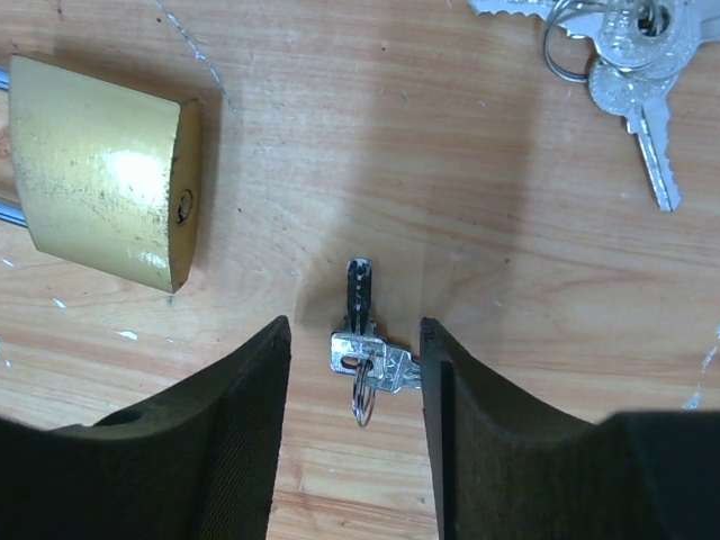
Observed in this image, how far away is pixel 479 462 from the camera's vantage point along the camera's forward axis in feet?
0.230

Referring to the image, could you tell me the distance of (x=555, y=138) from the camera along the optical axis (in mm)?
118

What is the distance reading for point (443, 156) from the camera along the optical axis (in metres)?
0.125

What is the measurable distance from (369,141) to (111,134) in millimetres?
64

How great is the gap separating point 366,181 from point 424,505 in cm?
13.4

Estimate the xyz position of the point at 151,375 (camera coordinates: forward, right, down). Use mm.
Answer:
(183, -78, 39)

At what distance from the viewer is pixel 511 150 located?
0.121 meters

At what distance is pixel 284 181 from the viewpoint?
0.136m

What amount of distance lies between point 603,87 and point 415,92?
43 mm

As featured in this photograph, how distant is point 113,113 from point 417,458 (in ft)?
0.488

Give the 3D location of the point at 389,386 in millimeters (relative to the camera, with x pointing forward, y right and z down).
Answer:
(159, 10, 38)

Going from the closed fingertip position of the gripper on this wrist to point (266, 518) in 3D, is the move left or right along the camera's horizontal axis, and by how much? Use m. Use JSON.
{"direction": "left", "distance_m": 0.022}

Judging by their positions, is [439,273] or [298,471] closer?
[439,273]

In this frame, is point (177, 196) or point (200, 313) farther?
point (200, 313)

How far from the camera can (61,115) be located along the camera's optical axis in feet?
0.401

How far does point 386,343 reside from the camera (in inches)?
5.99

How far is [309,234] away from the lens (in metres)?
0.143

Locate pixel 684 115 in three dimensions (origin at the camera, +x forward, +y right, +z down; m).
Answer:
(0.110, 0.076, -0.036)

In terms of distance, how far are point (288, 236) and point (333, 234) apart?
14 mm

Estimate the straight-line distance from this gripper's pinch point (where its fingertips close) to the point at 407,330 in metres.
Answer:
0.016

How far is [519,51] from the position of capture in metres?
0.110

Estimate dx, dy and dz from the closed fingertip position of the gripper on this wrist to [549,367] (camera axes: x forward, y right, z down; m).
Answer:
(0.001, 0.060, 0.012)

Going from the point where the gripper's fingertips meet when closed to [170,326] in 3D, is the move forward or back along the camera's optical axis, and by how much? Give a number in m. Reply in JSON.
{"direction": "forward", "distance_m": 0.020}

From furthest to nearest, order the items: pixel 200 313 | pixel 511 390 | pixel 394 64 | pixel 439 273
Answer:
pixel 200 313 > pixel 439 273 > pixel 394 64 > pixel 511 390

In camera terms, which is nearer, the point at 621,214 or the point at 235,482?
the point at 235,482

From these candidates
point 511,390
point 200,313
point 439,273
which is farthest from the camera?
point 200,313

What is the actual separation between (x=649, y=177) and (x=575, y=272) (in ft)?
0.103
